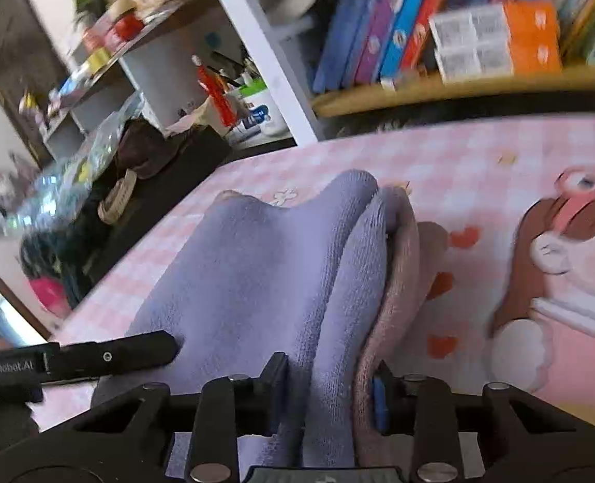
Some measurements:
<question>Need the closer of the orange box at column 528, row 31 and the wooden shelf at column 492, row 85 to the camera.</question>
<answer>The orange box.</answer>
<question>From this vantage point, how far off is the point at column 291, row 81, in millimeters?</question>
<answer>497 millimeters.</answer>
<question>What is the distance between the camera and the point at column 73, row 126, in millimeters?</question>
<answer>1131 millimeters.</answer>
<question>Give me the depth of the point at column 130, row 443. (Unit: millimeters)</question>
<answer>60 millimeters.</answer>
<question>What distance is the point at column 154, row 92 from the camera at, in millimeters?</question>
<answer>793 millimeters.</answer>
